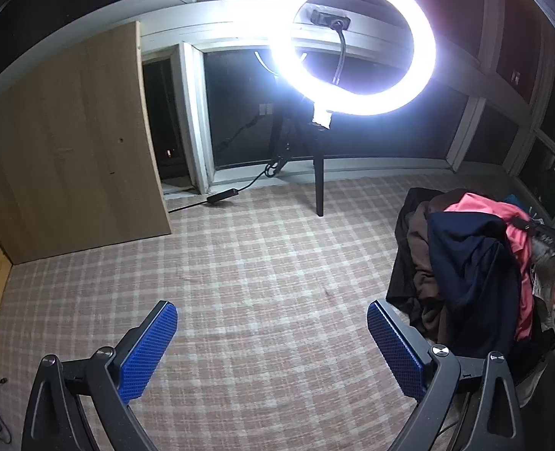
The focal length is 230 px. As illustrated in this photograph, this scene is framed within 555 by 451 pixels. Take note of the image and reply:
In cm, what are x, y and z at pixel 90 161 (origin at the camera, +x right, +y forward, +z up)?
(-30.1, 28.1, 10.7)

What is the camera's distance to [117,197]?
0.332 m

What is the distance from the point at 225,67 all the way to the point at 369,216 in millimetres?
409

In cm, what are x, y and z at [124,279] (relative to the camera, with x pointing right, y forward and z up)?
(-26.2, 33.4, -9.0)

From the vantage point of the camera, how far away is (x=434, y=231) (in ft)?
0.973

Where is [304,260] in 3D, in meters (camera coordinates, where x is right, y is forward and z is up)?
(0.044, 0.381, -0.057)

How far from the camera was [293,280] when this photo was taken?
35.4 centimetres

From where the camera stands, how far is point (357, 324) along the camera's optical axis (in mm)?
305

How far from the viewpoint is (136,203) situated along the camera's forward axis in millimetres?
351

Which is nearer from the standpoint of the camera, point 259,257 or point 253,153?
point 259,257

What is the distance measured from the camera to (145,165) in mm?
318

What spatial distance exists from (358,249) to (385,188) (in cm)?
22.5

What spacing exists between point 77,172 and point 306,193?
1.481 feet

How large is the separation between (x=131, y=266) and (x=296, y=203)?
340 mm

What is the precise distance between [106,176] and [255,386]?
0.382m

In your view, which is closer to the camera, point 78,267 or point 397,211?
point 78,267

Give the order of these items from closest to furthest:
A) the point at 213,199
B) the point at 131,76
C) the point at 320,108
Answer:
the point at 131,76 < the point at 320,108 < the point at 213,199

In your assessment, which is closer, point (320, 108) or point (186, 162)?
point (320, 108)

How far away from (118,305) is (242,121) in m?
0.426

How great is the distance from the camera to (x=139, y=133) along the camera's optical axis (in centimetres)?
28.8

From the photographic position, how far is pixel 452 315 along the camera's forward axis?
23.8cm

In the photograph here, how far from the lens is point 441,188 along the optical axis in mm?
565

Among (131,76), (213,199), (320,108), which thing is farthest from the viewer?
(213,199)
